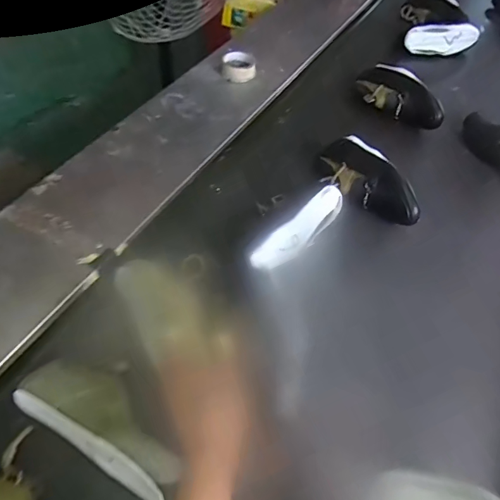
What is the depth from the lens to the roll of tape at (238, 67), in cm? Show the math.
Edges: (221, 67), (256, 67)
Actual size across the view ≈ 8.6 cm
Size in pixels = 256 - 221 = 35 px
Focal length ≈ 410 px
Distance = focal length * actual size / size in pixels = 410 * 8.6 / 35 = 100.7 cm
